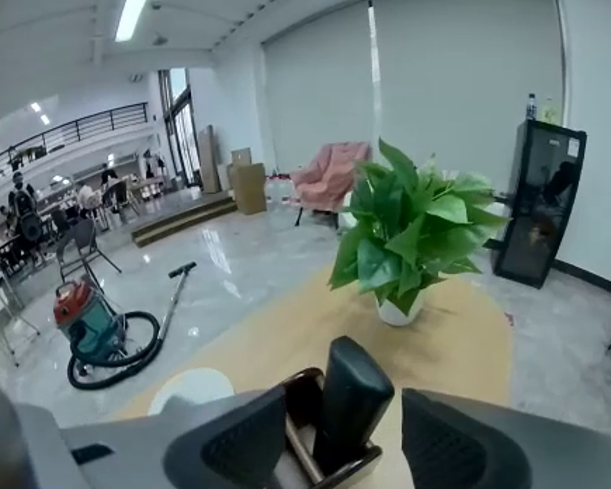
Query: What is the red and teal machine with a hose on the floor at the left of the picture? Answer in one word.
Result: Vacuum
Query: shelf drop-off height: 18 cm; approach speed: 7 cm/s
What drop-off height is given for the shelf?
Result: 18 cm
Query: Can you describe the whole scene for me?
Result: A gripper is held over a light wooden table in a bright, spacious indoor room with a shiny grey floor. Around the room are a leafy plant, a cleaning machine with a hose, a pink chair and a black glass-fronted cabinet. People and more furniture can be seen in the background at the left, below a railed upper level.
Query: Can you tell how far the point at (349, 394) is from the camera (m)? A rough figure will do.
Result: The photo places the point at (349, 394) at a depth of 0.1 m.
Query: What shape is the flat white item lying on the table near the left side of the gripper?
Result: Rounded, like a disc
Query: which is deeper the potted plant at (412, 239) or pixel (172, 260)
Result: Comparing how far the potted plant at (412, 239) and pixel (172, 260) are from the camera, the farther is pixel (172, 260).
